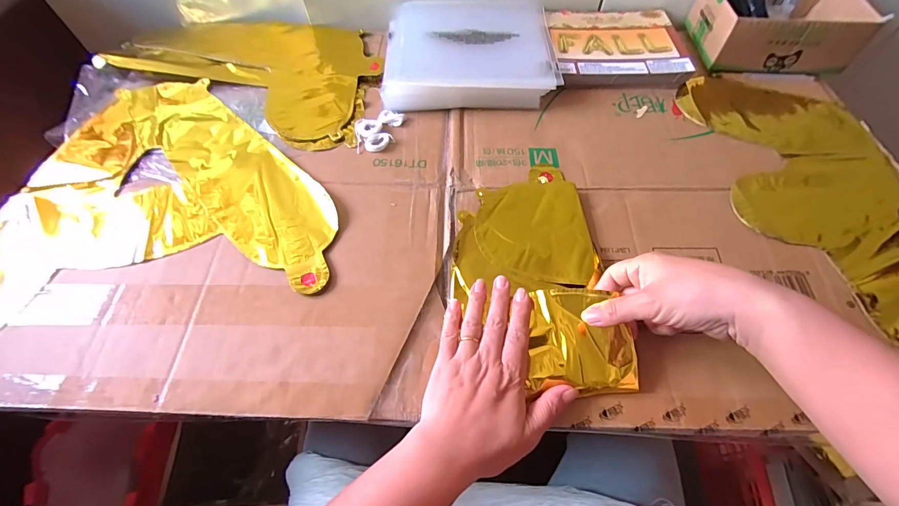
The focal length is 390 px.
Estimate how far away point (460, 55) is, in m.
0.54
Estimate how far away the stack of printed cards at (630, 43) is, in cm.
56.2
